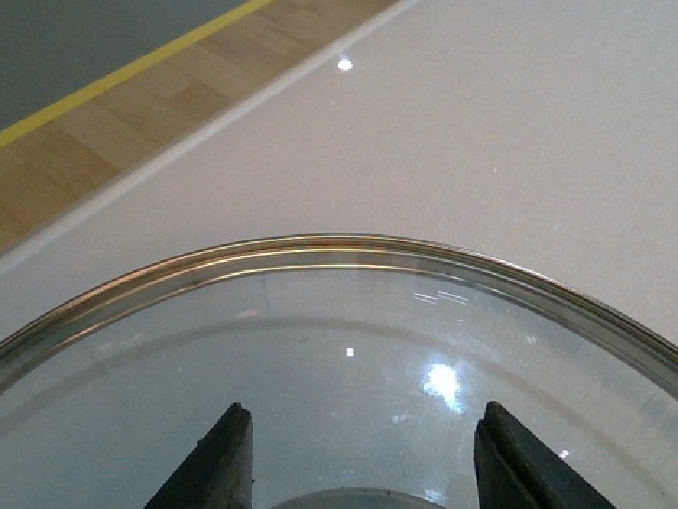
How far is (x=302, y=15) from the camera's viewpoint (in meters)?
1.886

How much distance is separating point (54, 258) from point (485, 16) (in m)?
0.254

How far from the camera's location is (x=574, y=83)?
0.289 m

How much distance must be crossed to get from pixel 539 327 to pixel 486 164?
0.088 metres

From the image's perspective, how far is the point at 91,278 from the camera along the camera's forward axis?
0.619ft

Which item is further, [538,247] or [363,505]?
[538,247]

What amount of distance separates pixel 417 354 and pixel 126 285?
94mm

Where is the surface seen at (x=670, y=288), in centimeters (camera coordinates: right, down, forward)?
(11.6, 1.2, 20.6)

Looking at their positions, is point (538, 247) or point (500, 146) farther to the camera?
point (500, 146)

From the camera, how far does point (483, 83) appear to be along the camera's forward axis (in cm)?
28.4

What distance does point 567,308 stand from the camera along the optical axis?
17.5 centimetres

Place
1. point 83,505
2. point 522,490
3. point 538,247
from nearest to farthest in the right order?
point 522,490 → point 83,505 → point 538,247

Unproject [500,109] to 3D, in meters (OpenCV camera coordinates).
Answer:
(0.073, -0.066, 0.271)

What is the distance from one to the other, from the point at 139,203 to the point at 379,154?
98 mm

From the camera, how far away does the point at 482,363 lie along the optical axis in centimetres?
18.4

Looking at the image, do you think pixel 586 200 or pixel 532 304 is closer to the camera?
pixel 532 304

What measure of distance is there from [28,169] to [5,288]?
1.311m

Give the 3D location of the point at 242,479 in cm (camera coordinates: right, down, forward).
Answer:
(-1.3, 3.1, 7.8)

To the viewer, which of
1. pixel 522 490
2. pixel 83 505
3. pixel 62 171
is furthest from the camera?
pixel 62 171

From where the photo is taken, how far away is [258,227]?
20.8cm

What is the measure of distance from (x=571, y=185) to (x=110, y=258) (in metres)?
0.181

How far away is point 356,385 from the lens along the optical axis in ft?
0.597

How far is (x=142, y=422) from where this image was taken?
0.169 m
